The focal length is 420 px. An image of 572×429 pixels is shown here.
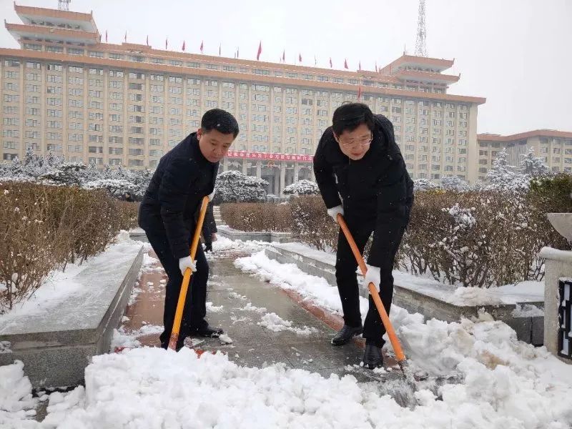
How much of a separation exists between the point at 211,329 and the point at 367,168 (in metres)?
1.79

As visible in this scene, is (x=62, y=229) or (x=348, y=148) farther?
(x=62, y=229)

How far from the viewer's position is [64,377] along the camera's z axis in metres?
2.37

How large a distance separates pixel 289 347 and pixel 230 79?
227 ft

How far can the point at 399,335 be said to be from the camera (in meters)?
3.09

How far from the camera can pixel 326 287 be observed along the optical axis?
4980 millimetres

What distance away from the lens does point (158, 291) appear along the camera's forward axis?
5.21 meters

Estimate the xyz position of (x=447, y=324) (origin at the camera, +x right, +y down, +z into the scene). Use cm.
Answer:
(114, 78, 294)

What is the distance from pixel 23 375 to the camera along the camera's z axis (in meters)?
2.32

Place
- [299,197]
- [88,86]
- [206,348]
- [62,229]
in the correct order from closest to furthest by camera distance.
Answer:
[206,348] → [62,229] → [299,197] → [88,86]

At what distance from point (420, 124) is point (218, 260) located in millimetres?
74621

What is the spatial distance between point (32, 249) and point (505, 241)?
13.4 feet

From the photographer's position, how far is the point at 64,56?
59.8 metres

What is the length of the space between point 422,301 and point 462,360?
912 millimetres

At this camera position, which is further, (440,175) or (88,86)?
(440,175)

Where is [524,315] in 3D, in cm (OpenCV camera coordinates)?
(178, 76, 312)

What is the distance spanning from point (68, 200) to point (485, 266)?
4579 mm

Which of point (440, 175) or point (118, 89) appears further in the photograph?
point (440, 175)

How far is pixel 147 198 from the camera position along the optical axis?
3051 mm

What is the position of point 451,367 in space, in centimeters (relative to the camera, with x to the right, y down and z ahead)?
(106, 98, 267)

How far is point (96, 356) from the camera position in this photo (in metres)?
2.29

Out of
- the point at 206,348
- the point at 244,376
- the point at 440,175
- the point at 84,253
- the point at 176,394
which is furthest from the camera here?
the point at 440,175

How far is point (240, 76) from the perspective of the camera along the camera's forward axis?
67.4 m
